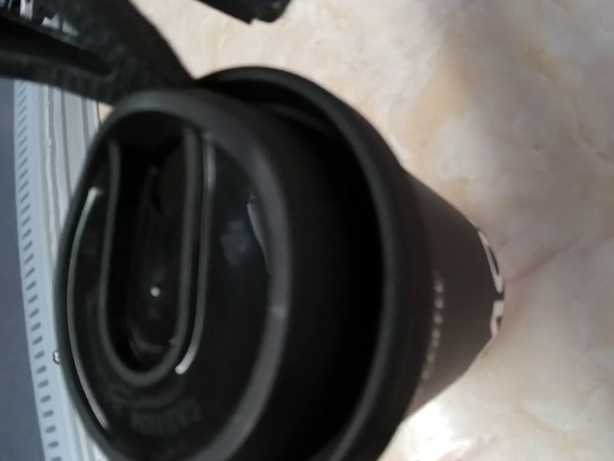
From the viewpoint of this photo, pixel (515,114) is 172 millimeters away.
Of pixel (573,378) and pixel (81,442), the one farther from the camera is pixel (81,442).
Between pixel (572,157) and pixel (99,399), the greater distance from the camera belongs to pixel (572,157).
